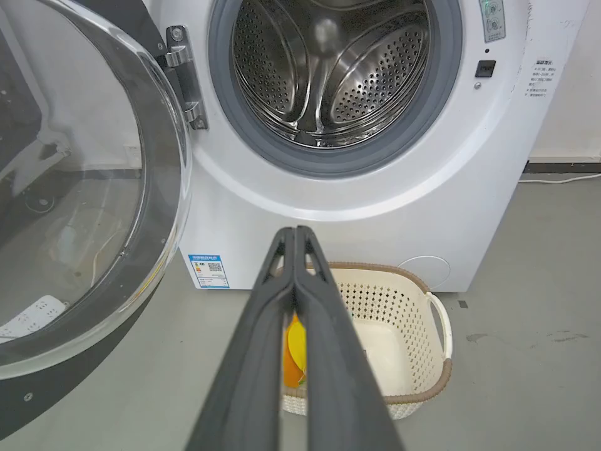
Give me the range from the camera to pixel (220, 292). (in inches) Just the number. 28.5
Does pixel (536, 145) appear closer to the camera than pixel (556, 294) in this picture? no
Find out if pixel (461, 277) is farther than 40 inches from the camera no
